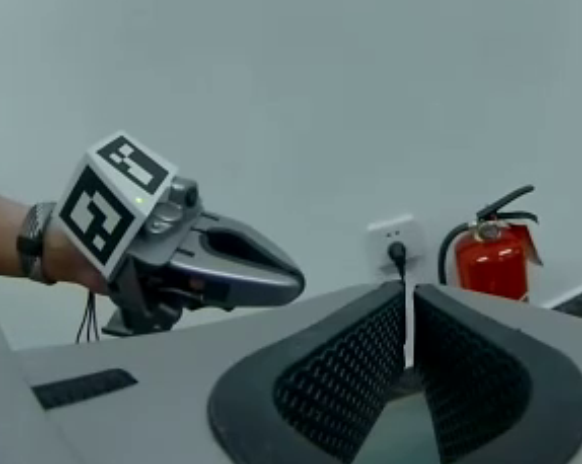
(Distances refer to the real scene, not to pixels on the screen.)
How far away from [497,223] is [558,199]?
0.249 m

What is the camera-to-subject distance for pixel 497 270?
442 mm

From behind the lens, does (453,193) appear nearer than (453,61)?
No

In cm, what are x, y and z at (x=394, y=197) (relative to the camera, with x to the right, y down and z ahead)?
(18.6, -5.8, 54.4)

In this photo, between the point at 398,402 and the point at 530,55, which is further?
the point at 398,402

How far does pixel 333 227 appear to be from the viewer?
582 mm

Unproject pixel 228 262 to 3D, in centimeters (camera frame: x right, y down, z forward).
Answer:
(-4.8, 2.4, 25.5)

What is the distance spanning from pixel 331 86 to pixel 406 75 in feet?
0.446

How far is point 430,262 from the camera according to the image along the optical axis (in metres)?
0.586

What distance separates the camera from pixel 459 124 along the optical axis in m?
0.473

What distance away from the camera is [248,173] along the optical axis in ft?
1.845

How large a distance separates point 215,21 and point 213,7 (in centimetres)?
2.6

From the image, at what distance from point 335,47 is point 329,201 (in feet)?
0.905

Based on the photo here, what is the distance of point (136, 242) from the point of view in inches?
9.05

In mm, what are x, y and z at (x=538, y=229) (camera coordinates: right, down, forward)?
(527, 30, 535)

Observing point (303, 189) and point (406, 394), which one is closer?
point (303, 189)

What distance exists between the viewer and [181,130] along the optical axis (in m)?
0.550

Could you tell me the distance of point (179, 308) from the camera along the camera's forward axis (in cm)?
25.8

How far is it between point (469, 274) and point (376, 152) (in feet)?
0.902

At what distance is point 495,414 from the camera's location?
0.066 m

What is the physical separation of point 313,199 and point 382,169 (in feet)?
0.449
